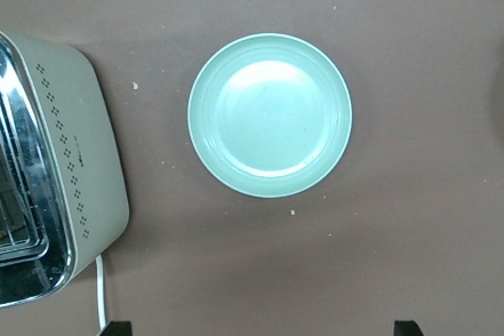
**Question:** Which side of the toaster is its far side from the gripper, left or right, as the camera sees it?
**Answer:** Left.

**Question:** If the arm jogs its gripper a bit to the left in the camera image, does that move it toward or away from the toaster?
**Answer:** Toward.

